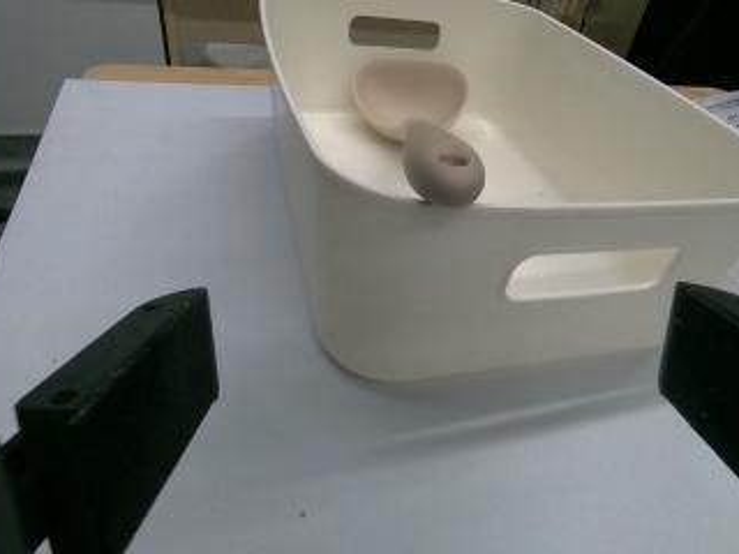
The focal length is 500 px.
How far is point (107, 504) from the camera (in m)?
0.064
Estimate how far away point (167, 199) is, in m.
0.282
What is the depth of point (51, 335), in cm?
20.3
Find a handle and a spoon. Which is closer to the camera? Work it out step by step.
Handle: at (442, 160), depth ≈ 13.6 cm
Spoon: at (407, 91), depth ≈ 39.3 cm
Compare the depths: 13.6 < 39.3
Closer to the camera: handle
